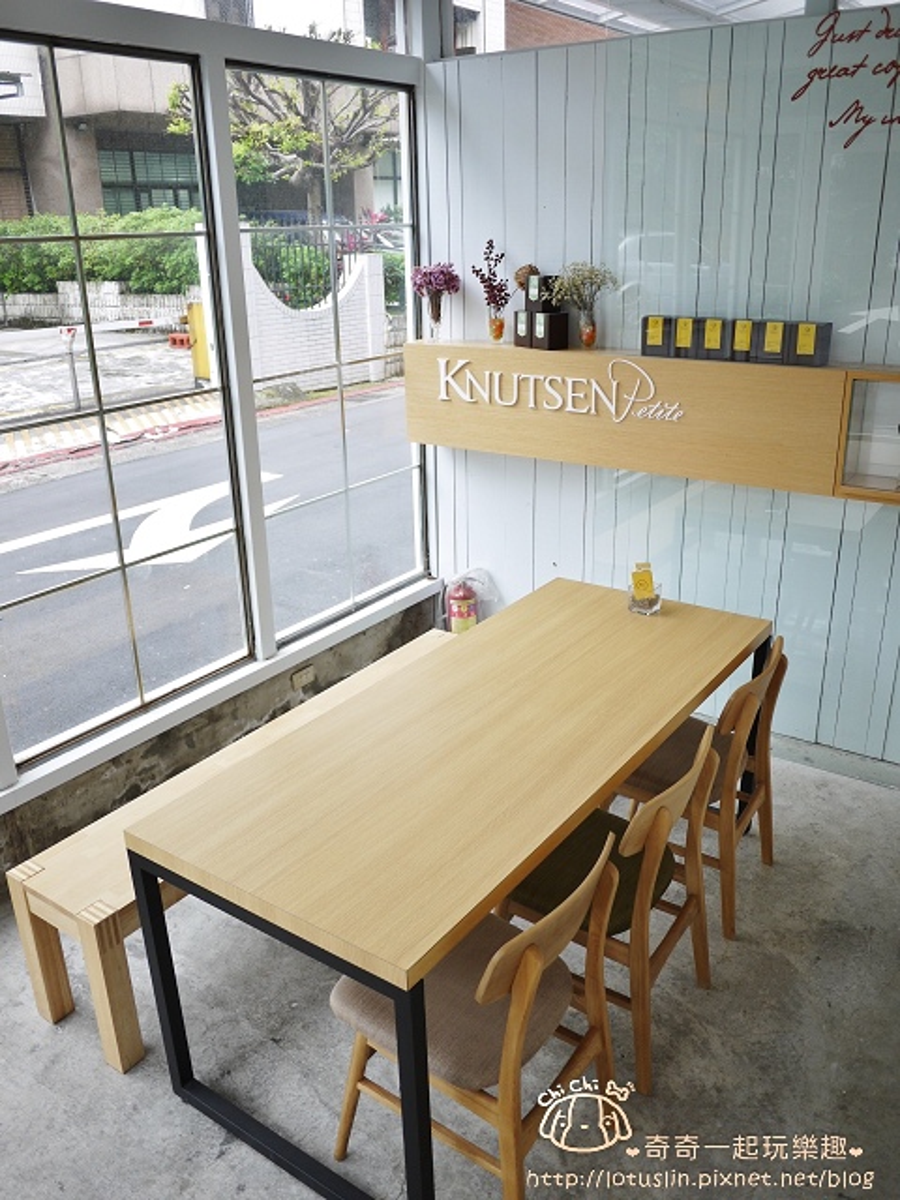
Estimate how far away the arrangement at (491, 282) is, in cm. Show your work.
Edge pixels: (486, 241), (500, 316)
True size ≈ 28.4 cm
Apparent size = √((500 - 486)² + (316 - 241)²) = 76 px
Focal length ≈ 970 px
Depth = focal length × true size / apparent size = 970 × 28.4 / 76 = 362.5 cm
